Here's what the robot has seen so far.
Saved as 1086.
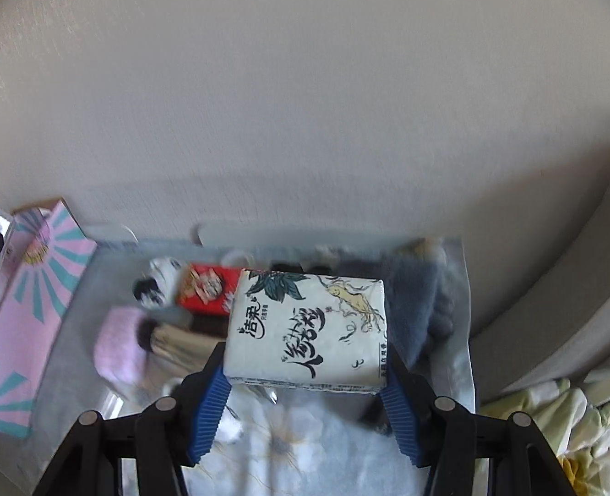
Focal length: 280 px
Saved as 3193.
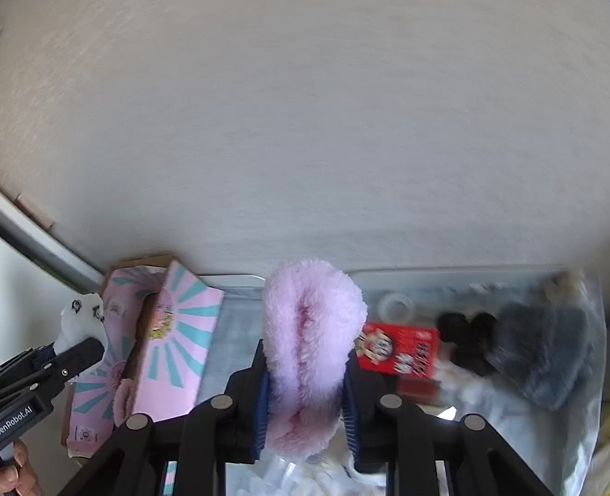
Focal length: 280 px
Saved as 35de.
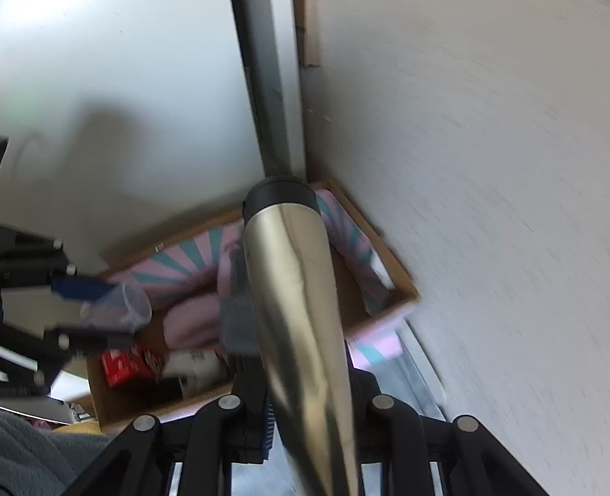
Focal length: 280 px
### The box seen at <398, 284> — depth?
24.4 centimeters

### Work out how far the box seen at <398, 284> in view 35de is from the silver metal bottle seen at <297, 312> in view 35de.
19.2 centimeters

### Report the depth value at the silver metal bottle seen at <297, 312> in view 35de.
7.4 centimeters

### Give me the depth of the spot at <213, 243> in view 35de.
28.6 centimeters

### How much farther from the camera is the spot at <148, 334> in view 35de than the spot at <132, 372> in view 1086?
8.8 centimeters

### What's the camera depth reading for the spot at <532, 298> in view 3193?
24.0 centimeters

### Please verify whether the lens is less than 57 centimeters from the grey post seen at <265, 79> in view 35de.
Yep

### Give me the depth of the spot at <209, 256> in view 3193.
34.4 centimeters

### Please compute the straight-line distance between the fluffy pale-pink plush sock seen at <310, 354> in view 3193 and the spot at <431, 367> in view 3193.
20.0 centimeters

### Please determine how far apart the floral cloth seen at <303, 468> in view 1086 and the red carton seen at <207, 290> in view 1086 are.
18.8 centimeters

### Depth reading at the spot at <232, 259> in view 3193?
34.3 centimeters

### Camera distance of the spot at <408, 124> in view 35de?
18.0 centimeters

